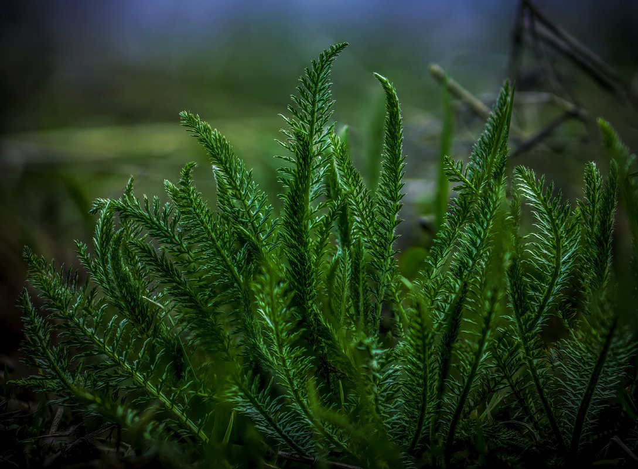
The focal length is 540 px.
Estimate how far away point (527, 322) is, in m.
0.194
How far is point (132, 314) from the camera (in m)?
0.209
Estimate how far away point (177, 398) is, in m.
0.202
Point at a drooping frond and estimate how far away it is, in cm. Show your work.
Location: (388, 201)
Edges: (374, 329), (393, 86)
Span in pixels = sqrt((393 - 374)^2 + (329 - 86)^2) = 244 px
True span: about 9.0 cm
Distance = focal length * true span / span in pixels = 540 * 9.0 / 244 = 19.9 cm
